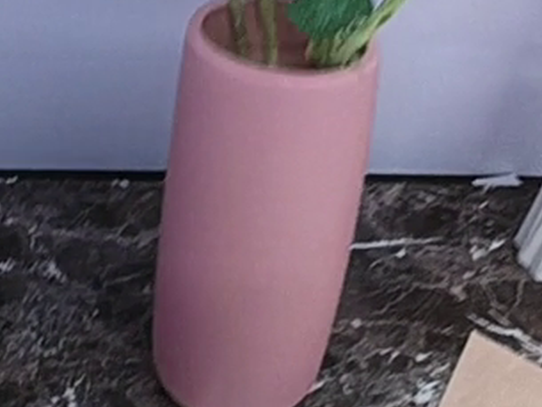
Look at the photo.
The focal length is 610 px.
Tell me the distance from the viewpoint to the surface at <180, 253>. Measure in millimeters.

321

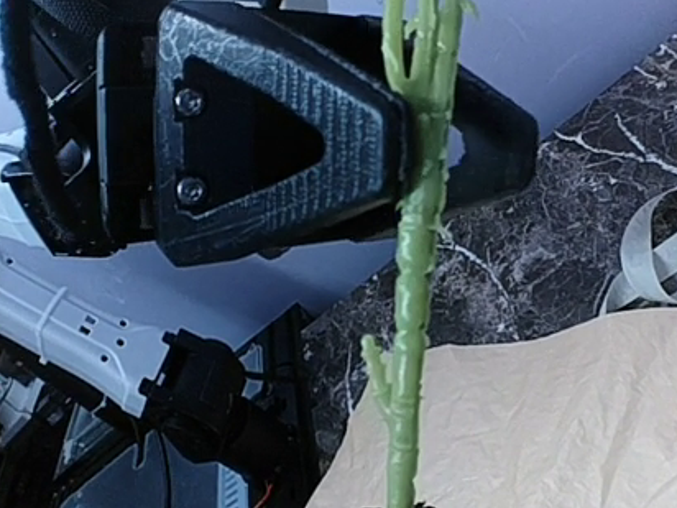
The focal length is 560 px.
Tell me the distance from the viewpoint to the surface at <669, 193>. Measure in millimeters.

380

